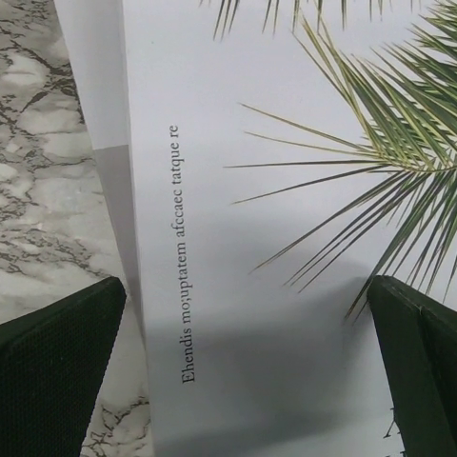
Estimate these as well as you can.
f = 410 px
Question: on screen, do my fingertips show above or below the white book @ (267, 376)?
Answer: above

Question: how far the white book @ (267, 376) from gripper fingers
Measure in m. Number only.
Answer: 0.032

